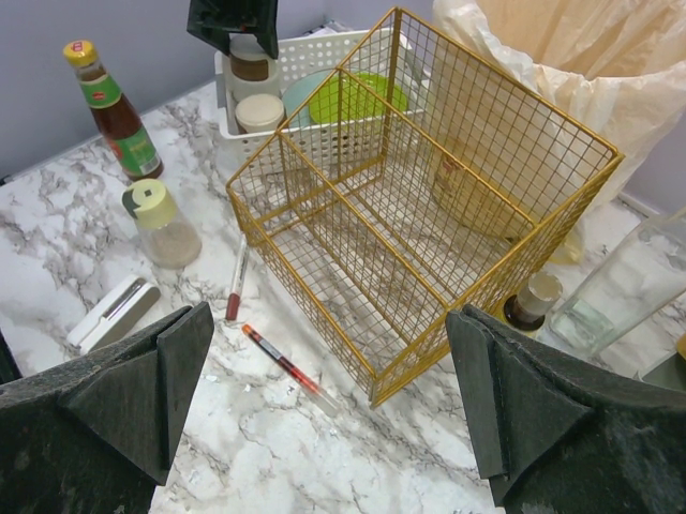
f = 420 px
### If the image is given a quarter turn clockwise, would the yellow-green lid seen at (148, 202) end up below or above the pale lid seen at (261, 109)? Format: JSON
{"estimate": "above"}

### If the pale lid seen at (261, 109) and the yellow-green lid seen at (148, 202) were packed in a box in reverse order from how the photo shows them, which side would the yellow-green lid seen at (148, 202) be on, right or left? Format: JSON
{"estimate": "right"}

